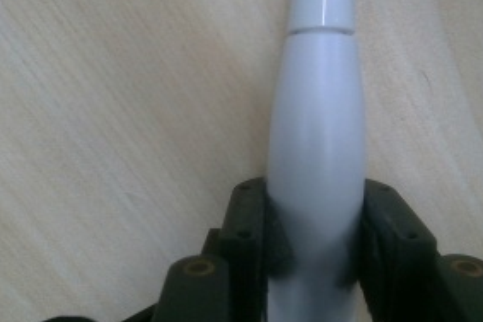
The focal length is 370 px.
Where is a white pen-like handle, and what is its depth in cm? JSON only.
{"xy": [314, 174], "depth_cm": 8.1}
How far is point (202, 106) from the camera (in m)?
0.107
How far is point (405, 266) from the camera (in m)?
0.072
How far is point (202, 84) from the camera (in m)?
0.105
